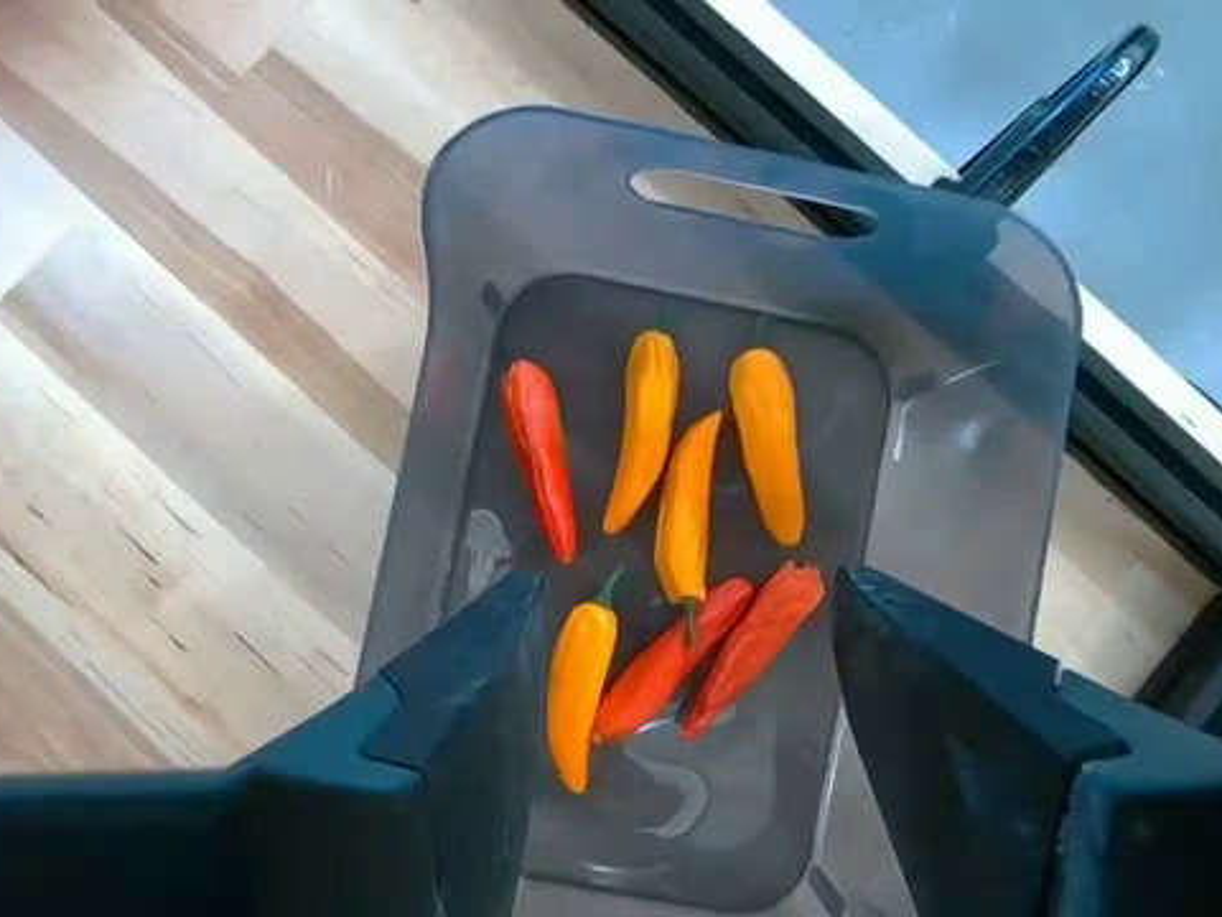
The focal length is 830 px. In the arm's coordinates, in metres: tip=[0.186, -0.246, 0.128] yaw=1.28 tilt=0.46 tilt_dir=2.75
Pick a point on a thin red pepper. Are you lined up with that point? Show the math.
Thin red pepper: at (530, 408)
Spot straight below the gripper: (643, 568)
Error right in the image: about -0.032 m
Error up in the image: about 0.045 m
Image right, in the arm's axes = (cos(yaw), sin(yaw)) = (cos(1.28), sin(1.28)) = (0.287, 0.958)
Image up, in the arm's axes = (-sin(yaw), cos(yaw)) = (-0.958, 0.287)
Move = error right * image right + error up * image up = -0.032 * (0.287, 0.958) + 0.045 * (-0.958, 0.287) = (-0.052, -0.018) m
Target = tip + move = (0.186, -0.246) + (-0.052, -0.018) = (0.134, -0.264) m
Length of the move = sqrt((-0.052)^2 + (-0.018)^2) = 0.055 m
Lined up (within 0.02 m)? 0.055 >= 0.02, so no
